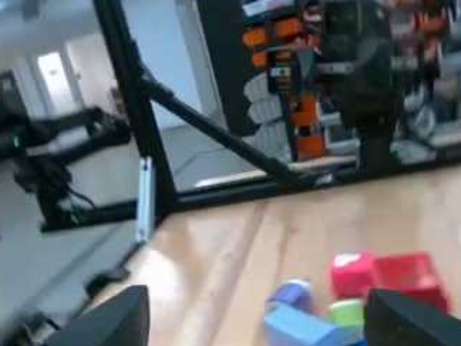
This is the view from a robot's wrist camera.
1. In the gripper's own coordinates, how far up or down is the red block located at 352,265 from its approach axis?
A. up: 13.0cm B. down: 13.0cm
B
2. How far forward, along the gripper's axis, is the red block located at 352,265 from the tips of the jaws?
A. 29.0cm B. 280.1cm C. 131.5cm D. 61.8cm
A
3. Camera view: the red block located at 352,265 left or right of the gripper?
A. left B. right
B
